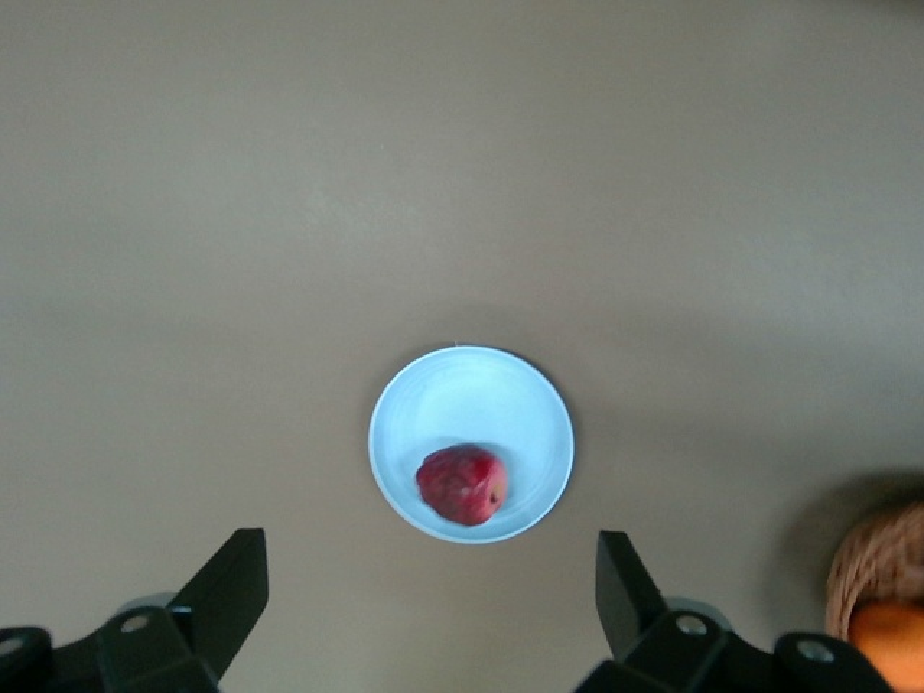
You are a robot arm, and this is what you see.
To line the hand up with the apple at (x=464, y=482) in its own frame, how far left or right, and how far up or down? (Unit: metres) 0.007 metres right / 0.087 metres down.
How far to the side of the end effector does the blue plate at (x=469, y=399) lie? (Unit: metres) 0.013 metres right.
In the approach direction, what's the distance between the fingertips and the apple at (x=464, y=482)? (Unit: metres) 0.342 metres.
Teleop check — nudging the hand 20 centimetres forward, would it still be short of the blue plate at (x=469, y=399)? Yes.
